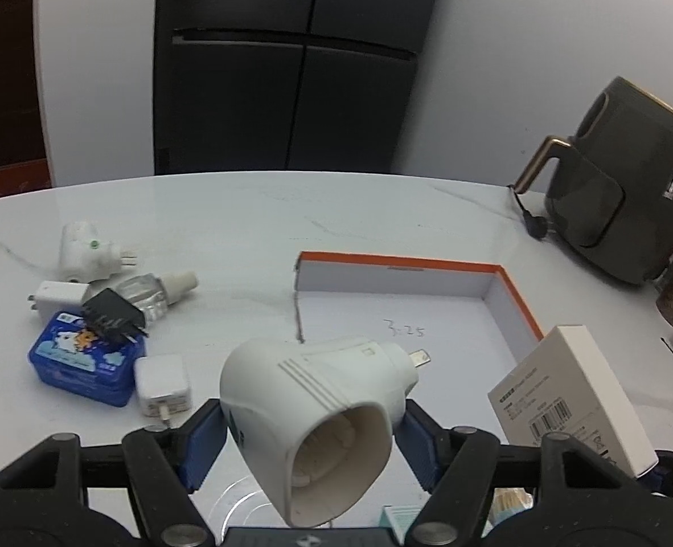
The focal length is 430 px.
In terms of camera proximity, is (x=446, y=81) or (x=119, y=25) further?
(x=446, y=81)

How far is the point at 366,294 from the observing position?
1.452 feet

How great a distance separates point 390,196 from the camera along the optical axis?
24.71 inches

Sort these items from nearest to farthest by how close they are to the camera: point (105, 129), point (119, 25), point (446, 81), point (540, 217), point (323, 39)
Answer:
point (540, 217) → point (119, 25) → point (105, 129) → point (323, 39) → point (446, 81)

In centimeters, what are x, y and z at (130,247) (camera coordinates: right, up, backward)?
(-22.6, 3.2, -43.2)

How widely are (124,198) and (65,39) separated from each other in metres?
0.82

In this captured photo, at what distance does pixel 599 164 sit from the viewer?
1.785ft

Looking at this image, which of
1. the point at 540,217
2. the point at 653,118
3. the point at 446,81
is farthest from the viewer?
the point at 446,81

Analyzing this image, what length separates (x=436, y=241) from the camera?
0.56 meters

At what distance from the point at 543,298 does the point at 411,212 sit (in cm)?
22.1

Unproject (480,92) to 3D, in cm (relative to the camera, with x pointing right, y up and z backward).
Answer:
(43.9, 55.6, -116.3)

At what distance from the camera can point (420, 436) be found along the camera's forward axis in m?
0.11

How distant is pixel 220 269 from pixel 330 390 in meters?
0.34

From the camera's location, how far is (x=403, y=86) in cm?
137.7

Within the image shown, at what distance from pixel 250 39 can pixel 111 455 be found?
129.5 cm

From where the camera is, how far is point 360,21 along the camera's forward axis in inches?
46.68

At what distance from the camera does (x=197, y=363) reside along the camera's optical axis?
1.111ft

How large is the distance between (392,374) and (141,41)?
4.034 feet

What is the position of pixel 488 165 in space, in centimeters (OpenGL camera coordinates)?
(45.2, 32.7, -119.3)

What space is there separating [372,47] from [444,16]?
287 millimetres

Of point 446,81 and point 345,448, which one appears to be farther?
point 446,81

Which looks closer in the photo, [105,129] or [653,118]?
[653,118]

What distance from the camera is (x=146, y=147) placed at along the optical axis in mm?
1205
